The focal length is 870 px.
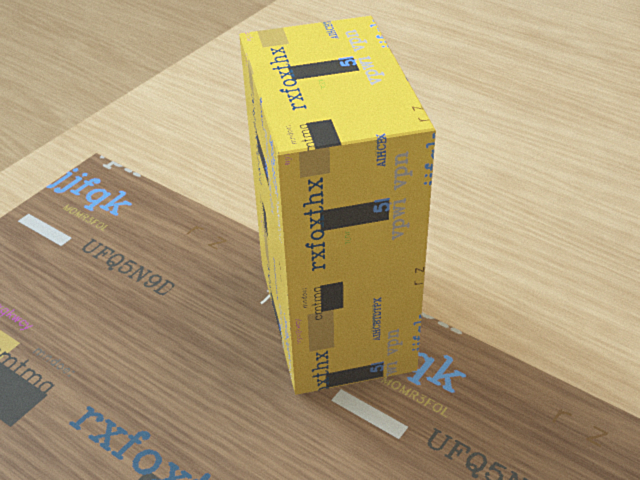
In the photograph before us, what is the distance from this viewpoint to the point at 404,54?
65.9cm

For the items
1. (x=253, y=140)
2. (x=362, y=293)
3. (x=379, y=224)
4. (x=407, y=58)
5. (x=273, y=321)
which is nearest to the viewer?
(x=379, y=224)

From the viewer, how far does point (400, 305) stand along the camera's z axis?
398 millimetres

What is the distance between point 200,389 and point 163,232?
121 millimetres

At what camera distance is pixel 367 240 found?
1.200ft

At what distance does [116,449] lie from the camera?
40.5 cm

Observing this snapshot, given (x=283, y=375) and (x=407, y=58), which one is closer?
(x=283, y=375)

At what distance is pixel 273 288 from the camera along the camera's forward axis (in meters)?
0.444

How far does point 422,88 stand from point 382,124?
298 millimetres

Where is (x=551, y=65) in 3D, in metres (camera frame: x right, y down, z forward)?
(0.171, -0.129, 0.643)

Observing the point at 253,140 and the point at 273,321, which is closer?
the point at 253,140

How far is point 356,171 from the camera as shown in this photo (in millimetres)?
339

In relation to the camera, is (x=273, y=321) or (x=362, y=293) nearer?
(x=362, y=293)

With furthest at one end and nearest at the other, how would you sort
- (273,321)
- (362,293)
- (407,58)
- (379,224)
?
(407,58) → (273,321) → (362,293) → (379,224)

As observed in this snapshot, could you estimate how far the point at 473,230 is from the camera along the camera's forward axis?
51.2 cm

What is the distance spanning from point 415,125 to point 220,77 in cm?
33.4

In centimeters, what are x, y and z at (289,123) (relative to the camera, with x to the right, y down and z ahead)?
(-1.2, -4.5, 33.9)

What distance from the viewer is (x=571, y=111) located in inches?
23.56

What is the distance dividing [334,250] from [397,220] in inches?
1.15

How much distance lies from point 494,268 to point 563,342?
6.1cm

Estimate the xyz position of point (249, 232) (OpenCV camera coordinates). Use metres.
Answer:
(-0.042, -0.004, 0.514)

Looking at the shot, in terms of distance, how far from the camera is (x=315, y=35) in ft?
1.276

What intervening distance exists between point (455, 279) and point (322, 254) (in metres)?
0.140
